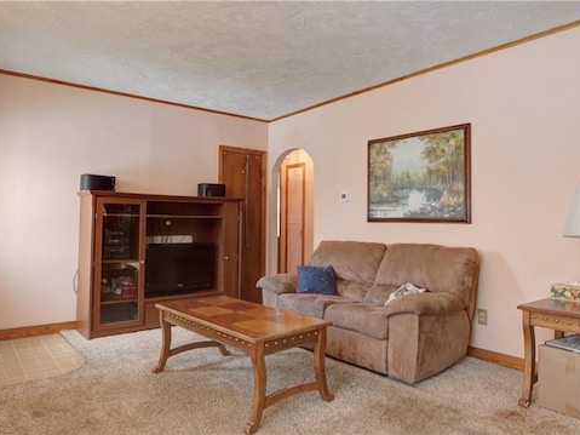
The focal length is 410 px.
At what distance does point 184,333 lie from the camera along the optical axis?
3983 mm

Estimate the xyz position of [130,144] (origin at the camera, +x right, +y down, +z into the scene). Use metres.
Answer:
(-1.79, -0.81, 4.52)

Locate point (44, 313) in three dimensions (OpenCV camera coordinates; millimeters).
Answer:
(-2444, 950, 3971)

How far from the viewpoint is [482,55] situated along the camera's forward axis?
3.49 metres

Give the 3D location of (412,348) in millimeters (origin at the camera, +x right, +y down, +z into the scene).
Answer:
(819, 882, 2847)

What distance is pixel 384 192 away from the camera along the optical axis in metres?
4.21

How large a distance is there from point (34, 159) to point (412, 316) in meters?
3.71

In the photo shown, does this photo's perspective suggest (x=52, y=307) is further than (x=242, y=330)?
Yes

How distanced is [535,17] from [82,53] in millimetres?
3443

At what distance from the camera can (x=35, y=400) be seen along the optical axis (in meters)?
2.46

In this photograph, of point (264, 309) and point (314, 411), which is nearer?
point (314, 411)

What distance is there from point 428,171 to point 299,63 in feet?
4.96

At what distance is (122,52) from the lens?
3372mm

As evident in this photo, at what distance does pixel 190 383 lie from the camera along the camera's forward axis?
278 centimetres

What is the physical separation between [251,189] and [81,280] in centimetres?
246

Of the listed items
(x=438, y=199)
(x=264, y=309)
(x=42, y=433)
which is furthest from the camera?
(x=438, y=199)

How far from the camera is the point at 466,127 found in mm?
3592

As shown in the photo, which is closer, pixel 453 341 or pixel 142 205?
pixel 453 341

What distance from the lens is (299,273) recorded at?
159 inches

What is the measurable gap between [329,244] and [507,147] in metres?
1.90

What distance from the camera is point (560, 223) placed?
3074 mm

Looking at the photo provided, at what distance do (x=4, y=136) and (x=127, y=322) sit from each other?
6.99 ft

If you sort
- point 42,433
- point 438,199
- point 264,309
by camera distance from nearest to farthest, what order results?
1. point 42,433
2. point 264,309
3. point 438,199
